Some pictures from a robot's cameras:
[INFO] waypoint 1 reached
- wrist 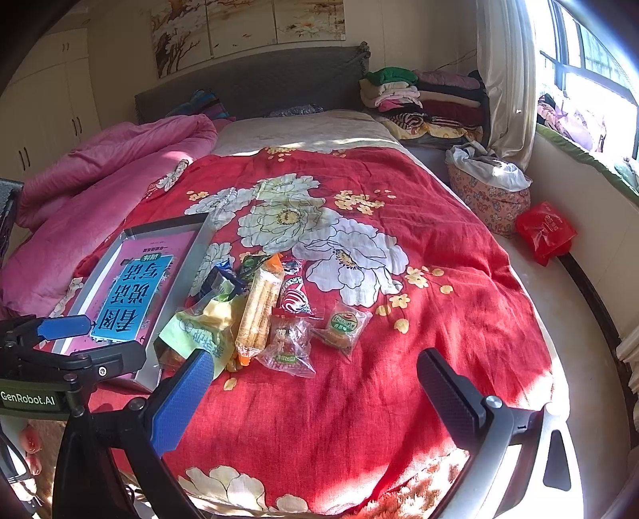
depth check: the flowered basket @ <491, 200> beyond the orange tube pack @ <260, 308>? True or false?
True.
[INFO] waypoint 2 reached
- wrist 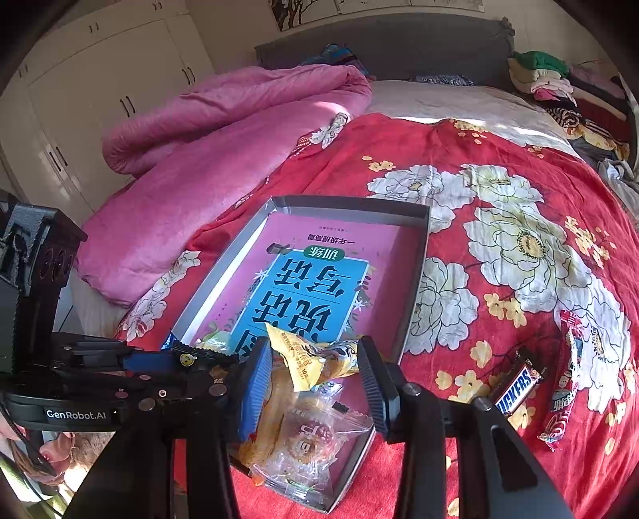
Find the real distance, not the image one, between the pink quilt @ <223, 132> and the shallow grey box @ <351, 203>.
Approx. 49.0 cm.
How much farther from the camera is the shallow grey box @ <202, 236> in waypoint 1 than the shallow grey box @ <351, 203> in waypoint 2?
5.2 cm.
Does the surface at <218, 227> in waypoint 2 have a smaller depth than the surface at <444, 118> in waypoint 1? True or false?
True.
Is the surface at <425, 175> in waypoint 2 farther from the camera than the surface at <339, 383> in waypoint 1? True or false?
True.
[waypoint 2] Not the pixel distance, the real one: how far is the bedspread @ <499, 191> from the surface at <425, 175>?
Approx. 12.1 cm.
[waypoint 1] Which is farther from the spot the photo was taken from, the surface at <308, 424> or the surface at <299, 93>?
The surface at <299, 93>.
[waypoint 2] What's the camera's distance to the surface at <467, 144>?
Approx. 37.7 cm.
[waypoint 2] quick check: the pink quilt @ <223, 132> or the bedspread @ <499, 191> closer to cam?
The bedspread.
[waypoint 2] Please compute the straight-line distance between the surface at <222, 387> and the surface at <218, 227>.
Approx. 31.9 cm.
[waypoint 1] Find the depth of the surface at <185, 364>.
Approx. 9.1 cm.
